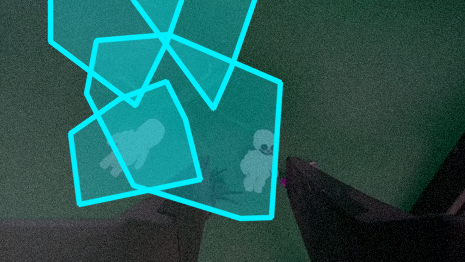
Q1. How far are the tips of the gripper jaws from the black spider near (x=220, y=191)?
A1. The gap is 42 mm.

